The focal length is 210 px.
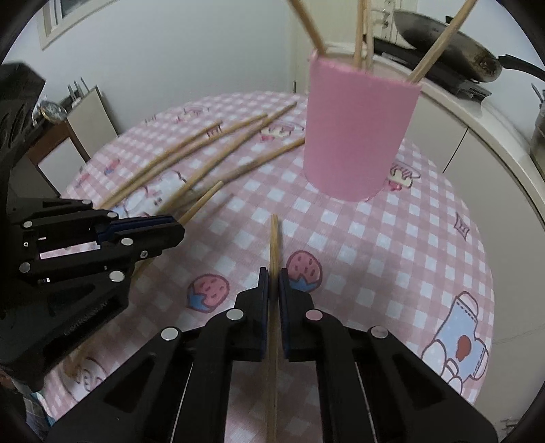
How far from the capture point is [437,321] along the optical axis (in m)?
0.107

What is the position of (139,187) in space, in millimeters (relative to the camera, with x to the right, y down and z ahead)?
(-141, -37, 192)

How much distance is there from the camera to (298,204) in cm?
17.0

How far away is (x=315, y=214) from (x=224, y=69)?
1515mm

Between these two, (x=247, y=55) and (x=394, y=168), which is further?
(x=247, y=55)

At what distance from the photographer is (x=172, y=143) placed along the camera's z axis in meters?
0.232

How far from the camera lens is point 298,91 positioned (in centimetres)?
140.2

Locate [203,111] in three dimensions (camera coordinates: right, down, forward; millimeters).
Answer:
(-103, -168, 276)

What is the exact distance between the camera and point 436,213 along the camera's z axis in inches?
6.25

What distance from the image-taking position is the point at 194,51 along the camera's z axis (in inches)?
38.28

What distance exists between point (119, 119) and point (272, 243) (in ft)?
5.295

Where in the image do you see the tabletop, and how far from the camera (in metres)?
(426, 245), 0.142 metres

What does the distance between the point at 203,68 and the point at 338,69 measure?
1488 millimetres

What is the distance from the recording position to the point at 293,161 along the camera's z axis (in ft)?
0.653

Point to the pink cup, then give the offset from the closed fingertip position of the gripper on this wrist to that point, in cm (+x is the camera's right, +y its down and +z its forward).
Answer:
(358,136), offset (5.4, -9.1, -1.1)

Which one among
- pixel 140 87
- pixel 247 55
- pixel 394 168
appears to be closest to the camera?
pixel 394 168

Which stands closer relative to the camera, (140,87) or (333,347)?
(333,347)

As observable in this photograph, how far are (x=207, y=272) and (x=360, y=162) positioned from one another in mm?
133

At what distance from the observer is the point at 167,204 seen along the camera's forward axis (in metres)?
0.173
